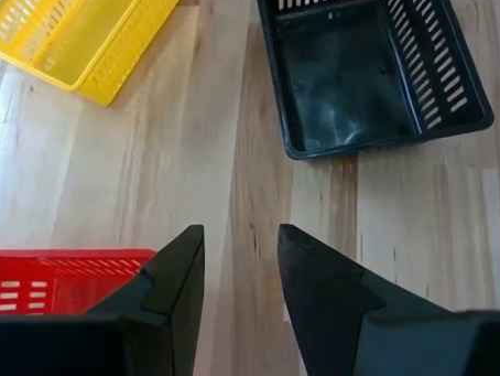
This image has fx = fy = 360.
Left or right: which lateral move takes the gripper away from the yellow basket seen at (x=72, y=28)?
[a] right
[b] left
a
From the viewpoint of the camera, is the yellow basket seen at (x=72, y=28) to the right or left of the black basket seen at (x=378, y=85)?
[a] left
[b] right
a
Is a 0.4 m forward movement of the gripper going to undershoot the yellow basket seen at (x=72, y=28) with the fingertips?
[a] No
[b] Yes
a
In the image, should the yellow basket seen at (x=72, y=28) move up or down to reach the black basket seen at (x=378, y=85)?
[a] down
[b] up
a
